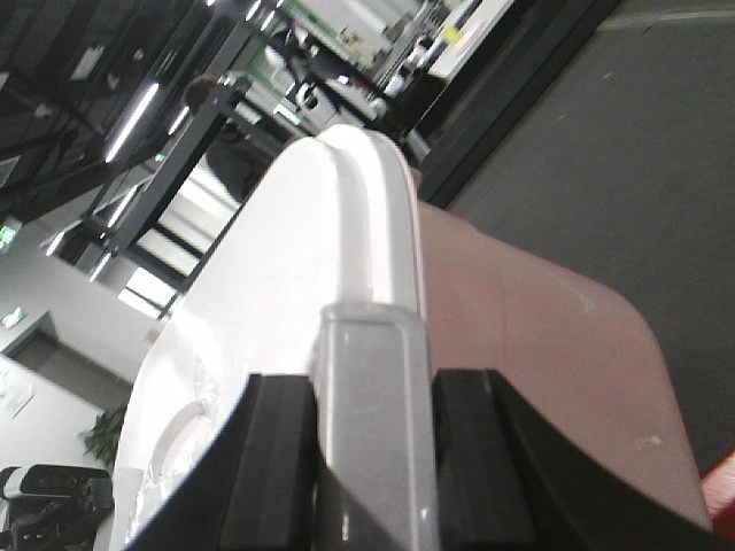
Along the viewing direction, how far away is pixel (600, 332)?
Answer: 21.2 cm
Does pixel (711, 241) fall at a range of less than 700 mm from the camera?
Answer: yes
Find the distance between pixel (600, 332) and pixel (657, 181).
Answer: 42.1 cm
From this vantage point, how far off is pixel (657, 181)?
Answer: 56.8 cm
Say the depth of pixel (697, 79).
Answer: 61.1 cm
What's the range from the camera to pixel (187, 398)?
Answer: 24.3 cm
